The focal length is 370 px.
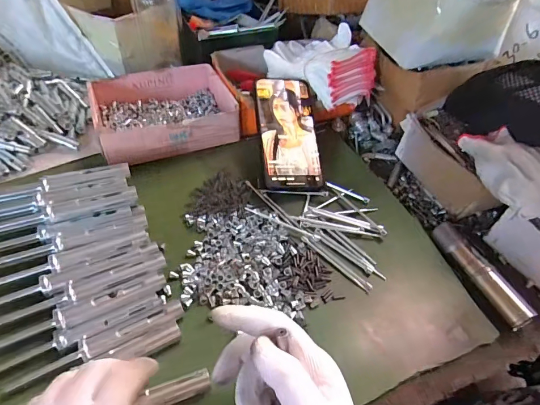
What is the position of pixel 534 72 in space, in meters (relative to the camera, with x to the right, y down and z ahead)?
(0.292, -0.143, 0.407)

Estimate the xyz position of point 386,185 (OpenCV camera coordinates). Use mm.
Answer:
(148, -21, 467)

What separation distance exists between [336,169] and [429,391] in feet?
0.936

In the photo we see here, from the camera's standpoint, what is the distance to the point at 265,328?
246mm

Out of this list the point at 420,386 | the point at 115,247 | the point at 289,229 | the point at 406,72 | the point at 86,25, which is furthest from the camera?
the point at 86,25

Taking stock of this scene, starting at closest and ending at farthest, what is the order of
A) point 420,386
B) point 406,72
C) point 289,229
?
1. point 420,386
2. point 289,229
3. point 406,72

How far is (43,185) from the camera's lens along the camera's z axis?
0.377 meters

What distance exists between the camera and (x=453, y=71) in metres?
0.452

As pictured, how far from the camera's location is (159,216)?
41.3 cm

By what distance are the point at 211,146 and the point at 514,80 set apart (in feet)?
1.218

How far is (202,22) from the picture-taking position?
59.6 centimetres

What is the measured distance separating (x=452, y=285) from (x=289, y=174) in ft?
0.700

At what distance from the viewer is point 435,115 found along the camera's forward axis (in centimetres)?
47.8

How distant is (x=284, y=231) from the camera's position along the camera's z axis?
0.410 m

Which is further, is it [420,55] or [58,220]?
[420,55]

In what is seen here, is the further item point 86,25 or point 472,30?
point 86,25

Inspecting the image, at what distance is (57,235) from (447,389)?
0.386 meters

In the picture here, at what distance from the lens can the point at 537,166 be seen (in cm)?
36.0

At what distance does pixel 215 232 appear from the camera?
0.403m

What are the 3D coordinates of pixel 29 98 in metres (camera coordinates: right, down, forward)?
(-0.330, -0.143, 0.505)

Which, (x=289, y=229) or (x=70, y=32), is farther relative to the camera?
(x=70, y=32)

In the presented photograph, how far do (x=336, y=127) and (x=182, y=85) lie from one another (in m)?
0.240

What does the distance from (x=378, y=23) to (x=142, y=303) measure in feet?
1.438
